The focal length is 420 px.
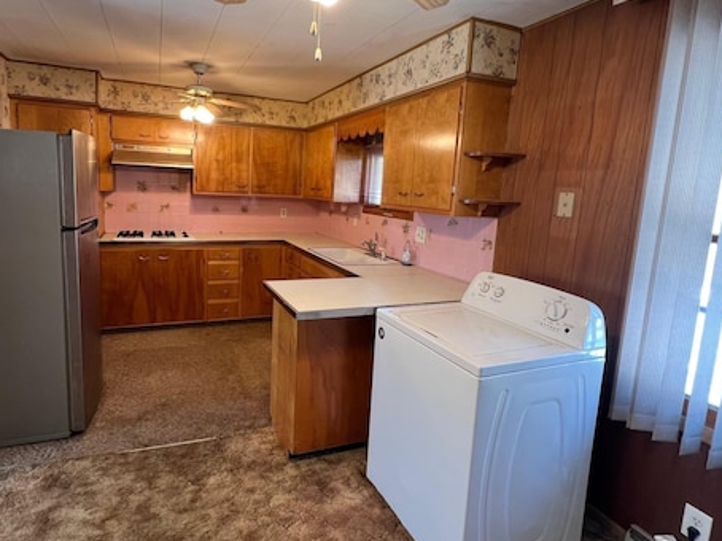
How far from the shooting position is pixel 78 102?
128 inches

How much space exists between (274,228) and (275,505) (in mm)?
3323

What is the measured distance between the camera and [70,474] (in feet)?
6.42

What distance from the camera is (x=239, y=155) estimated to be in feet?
13.6

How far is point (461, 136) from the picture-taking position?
92.1 inches

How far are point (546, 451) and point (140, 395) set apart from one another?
2.39 meters

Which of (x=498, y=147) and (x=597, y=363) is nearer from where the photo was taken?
(x=597, y=363)

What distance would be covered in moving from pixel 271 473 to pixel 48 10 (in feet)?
9.10

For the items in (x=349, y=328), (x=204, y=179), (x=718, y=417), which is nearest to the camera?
(x=718, y=417)

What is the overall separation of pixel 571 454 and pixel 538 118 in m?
1.59

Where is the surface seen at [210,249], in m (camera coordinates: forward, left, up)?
(3.97, 1.51, 0.22)

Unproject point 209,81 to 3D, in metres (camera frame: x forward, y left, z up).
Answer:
(3.56, 1.41, 1.74)

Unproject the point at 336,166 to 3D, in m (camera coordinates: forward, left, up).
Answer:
(3.78, 0.25, 0.97)

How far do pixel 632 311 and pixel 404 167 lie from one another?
1.51m

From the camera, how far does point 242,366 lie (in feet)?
10.7

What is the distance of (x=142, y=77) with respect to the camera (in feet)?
11.2

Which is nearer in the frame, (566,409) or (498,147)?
(566,409)

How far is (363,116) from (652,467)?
8.96 ft

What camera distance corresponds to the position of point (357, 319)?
2231 millimetres

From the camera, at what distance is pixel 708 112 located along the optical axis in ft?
5.22

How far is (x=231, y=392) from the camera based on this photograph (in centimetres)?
287

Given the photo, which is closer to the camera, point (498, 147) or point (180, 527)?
point (180, 527)

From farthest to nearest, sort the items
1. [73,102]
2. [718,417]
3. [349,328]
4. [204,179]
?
1. [204,179]
2. [73,102]
3. [349,328]
4. [718,417]
